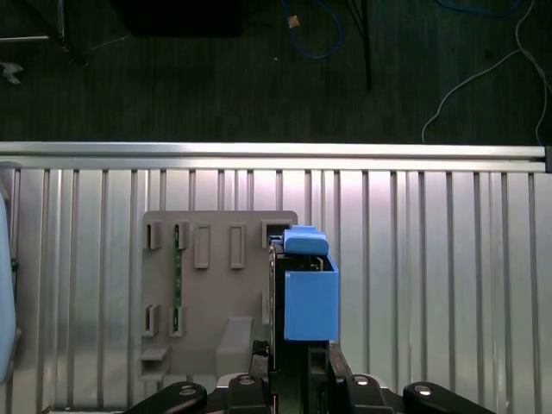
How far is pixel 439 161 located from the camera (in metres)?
0.473

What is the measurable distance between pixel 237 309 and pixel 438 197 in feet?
1.036

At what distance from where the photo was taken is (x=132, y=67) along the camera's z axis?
4.162 feet

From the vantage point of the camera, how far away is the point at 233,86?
1271 mm

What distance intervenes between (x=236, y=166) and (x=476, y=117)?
3.977 feet

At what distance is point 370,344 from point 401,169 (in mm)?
245

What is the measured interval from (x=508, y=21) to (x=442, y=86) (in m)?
0.378

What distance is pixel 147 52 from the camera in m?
1.272

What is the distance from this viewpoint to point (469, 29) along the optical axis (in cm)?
131.8

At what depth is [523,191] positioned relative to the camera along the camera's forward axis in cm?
47.8

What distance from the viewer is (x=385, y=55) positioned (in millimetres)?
1299

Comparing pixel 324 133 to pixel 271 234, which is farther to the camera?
pixel 324 133

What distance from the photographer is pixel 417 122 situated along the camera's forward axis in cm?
129.2

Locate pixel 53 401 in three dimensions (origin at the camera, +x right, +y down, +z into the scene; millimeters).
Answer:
(-296, 252, 447)

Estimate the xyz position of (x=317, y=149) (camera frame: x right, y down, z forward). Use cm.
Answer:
(5.7, -8.5, 46.8)

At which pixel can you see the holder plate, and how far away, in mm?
(216, 294), 451 mm

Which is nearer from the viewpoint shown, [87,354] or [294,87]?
[87,354]
